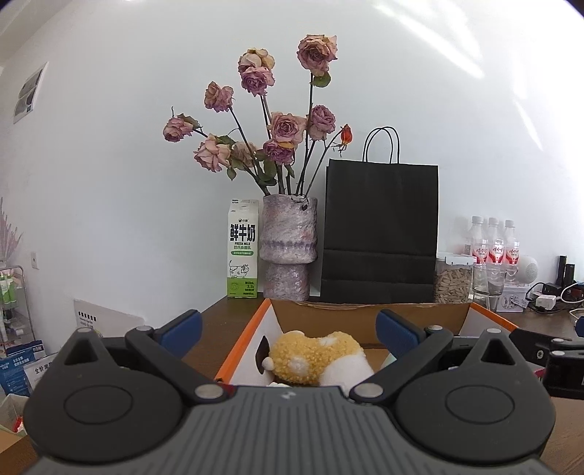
**Would the vase lead if the yellow-and-white plush toy and the vase got reeled in toward the camera together?**
no

**Would the yellow-and-white plush toy take up less of the picture if it were relocated to the vase's position?**
yes

